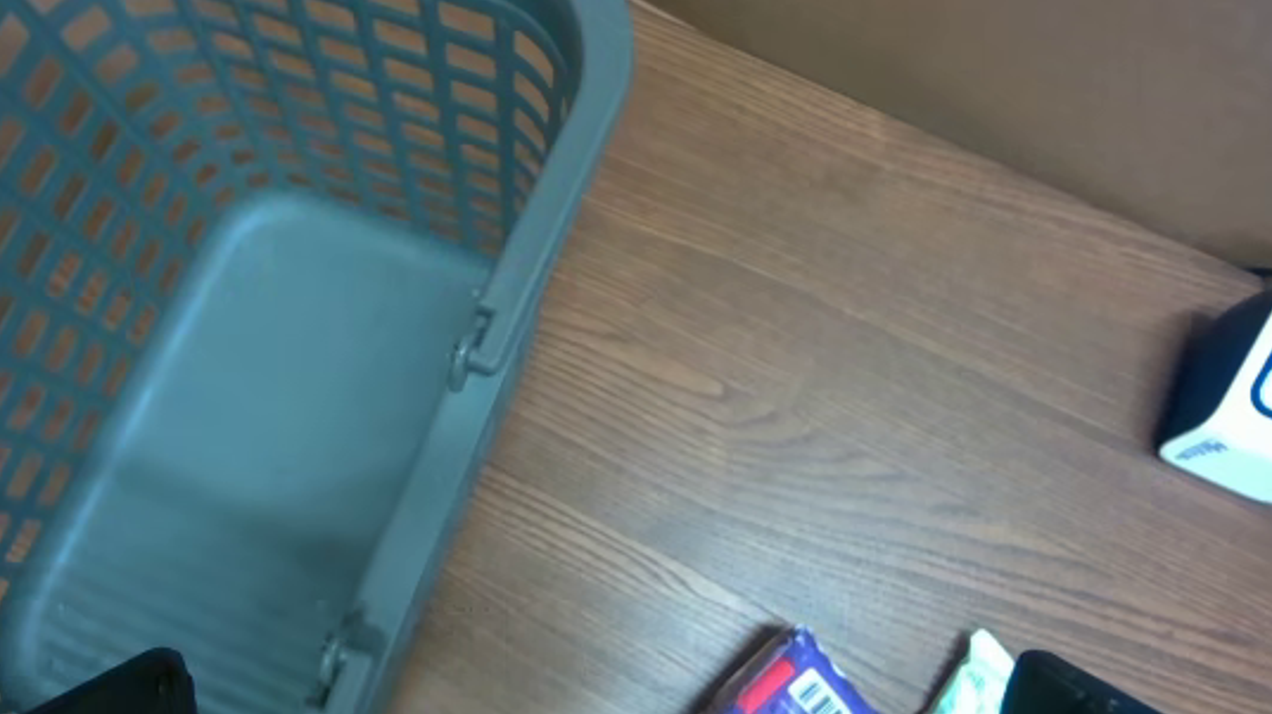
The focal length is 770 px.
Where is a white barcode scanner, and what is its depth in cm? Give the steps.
Pixel: (1254, 411)
Opposite edges: (1250, 300), (1250, 496)
Apparent size = 496 - 300 = 196 px
Physical size ≈ 12.9 cm
Distance = focal length × physical size / apparent size = 770 × 12.9 / 196 = 50.7 cm
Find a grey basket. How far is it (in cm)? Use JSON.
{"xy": [198, 207], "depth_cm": 50.0}
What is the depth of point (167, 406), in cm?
50.6
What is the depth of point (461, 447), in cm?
21.3
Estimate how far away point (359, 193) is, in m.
0.509
